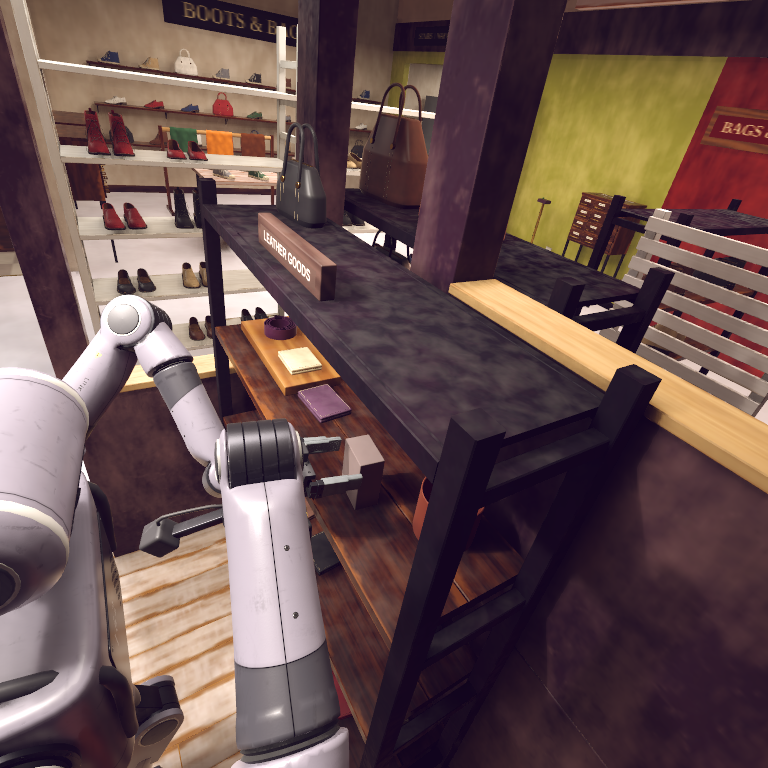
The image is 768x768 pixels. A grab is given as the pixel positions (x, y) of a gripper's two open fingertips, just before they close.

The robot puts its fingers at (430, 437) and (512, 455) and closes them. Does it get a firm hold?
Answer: Yes

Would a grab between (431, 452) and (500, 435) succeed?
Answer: Yes

